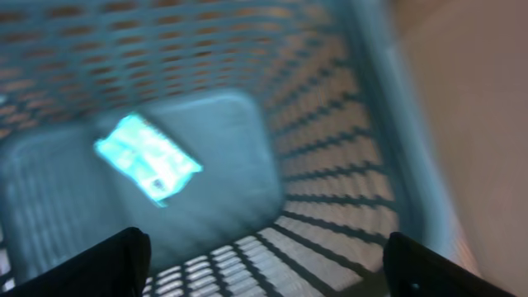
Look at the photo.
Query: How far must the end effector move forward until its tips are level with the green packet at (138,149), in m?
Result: 0.243 m
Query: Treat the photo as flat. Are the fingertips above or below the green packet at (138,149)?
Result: below
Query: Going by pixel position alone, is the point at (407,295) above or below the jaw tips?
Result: below
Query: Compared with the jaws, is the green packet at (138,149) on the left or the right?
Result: left
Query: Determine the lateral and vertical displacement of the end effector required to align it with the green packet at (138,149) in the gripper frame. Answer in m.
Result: left by 0.166 m; down by 0.083 m
